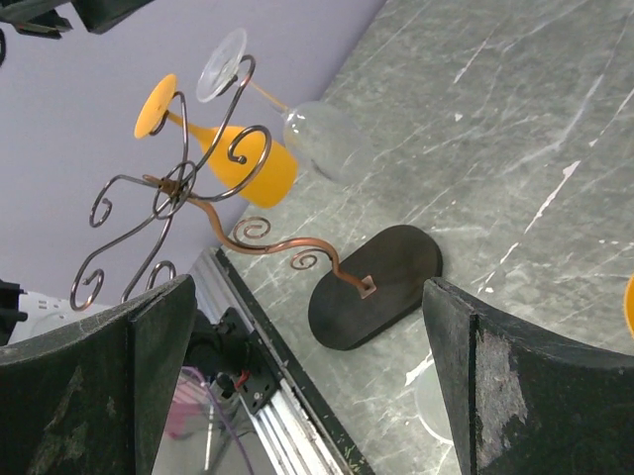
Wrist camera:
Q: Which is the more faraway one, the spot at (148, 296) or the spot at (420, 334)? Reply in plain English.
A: Of the spot at (148, 296) and the spot at (420, 334), the one sitting further away is the spot at (420, 334).
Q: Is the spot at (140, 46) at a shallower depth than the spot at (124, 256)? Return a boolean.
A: true
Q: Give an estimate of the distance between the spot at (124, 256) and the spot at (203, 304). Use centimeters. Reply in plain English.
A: The segment joining the spot at (124, 256) and the spot at (203, 304) has a length of 18.2 centimeters.
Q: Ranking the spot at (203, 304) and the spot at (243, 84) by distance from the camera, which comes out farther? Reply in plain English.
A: Of the spot at (203, 304) and the spot at (243, 84), the one farther from the camera is the spot at (203, 304).
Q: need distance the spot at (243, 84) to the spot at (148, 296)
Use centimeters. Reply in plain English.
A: Between the spot at (243, 84) and the spot at (148, 296), the distance is 22.9 centimeters.
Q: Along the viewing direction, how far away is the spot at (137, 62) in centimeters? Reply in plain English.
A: In camera coordinates, the spot at (137, 62) has a depth of 62.6 centimeters.
